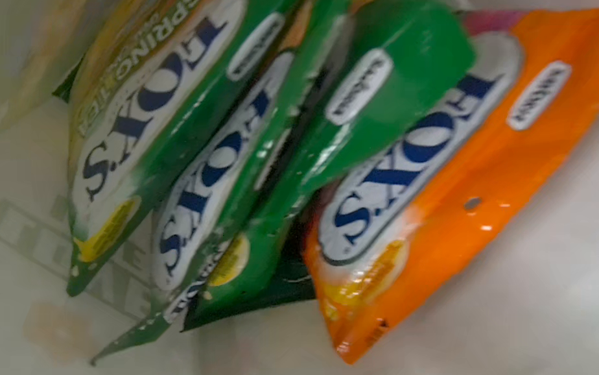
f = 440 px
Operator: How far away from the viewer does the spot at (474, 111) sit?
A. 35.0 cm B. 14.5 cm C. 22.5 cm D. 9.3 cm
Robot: B
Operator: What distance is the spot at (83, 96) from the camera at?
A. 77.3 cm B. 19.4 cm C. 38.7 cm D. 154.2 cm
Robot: B
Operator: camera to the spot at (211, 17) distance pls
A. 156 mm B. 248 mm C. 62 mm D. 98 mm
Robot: A
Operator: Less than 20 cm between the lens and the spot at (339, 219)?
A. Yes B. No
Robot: A
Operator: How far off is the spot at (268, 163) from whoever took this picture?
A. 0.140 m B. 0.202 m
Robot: A
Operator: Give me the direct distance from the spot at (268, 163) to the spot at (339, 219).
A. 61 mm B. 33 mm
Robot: B
